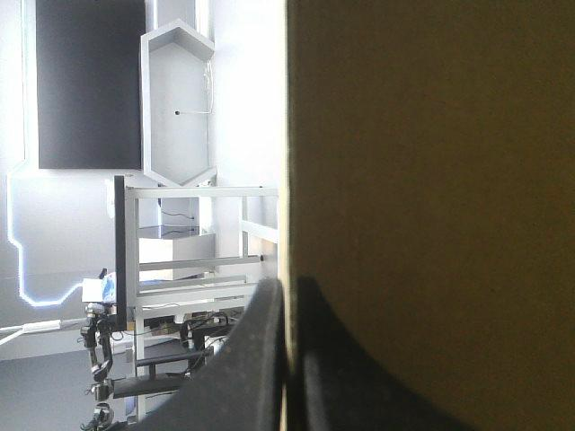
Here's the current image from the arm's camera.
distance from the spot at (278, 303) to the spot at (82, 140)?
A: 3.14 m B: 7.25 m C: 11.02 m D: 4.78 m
D
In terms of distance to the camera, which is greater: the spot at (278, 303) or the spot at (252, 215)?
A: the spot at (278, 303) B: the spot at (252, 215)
B
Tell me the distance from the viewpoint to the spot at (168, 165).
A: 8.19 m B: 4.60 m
B
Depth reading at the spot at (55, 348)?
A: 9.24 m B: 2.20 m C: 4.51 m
C
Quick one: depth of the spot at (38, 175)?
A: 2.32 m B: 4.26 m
B
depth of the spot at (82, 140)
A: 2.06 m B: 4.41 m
B
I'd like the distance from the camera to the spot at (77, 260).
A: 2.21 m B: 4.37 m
B
